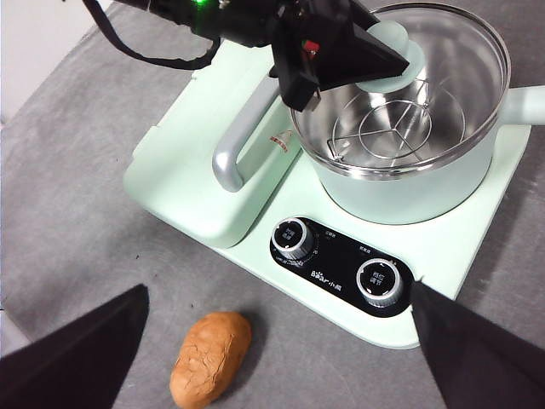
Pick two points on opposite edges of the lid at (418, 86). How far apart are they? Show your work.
Physical span ≈ 15.1 cm
Opposite edges: (345, 174), (477, 18)
Apparent span = √((477 - 345)² + (174 - 18)²) = 204 px
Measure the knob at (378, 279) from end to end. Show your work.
Physical span ≈ 3.6 cm
Opposite edges: (368, 260), (391, 304)
Apparent span = √((391 - 368)² + (304 - 260)²) = 50 px
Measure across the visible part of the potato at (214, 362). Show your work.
Physical span ≈ 5.5 cm
Opposite edges: (181, 347), (235, 372)
Apparent span = √((235 - 181)² + (372 - 347)²) = 60 px
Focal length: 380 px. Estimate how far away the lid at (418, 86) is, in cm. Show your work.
Distance from the camera = focal length × physical span / apparent span = 380 × 15.1 / 204 = 28.1 cm
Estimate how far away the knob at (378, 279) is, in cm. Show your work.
Distance from the camera = focal length × physical span / apparent span = 380 × 3.6 / 50 = 27.4 cm
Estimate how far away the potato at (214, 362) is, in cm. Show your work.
Distance from the camera = focal length × physical span / apparent span = 380 × 5.5 / 60 = 34.8 cm
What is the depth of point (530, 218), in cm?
34.5
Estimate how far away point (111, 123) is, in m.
0.63
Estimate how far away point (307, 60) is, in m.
0.23
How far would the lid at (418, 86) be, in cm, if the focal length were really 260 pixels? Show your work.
Distance from the camera = focal length × physical span / apparent span = 260 × 15.1 / 204 = 19.2 cm
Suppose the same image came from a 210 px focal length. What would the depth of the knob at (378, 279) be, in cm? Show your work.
Distance from the camera = focal length × physical span / apparent span = 210 × 3.6 / 50 = 15.1 cm
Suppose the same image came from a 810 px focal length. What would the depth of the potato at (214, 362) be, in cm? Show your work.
Distance from the camera = focal length × physical span / apparent span = 810 × 5.5 / 60 = 74.2 cm
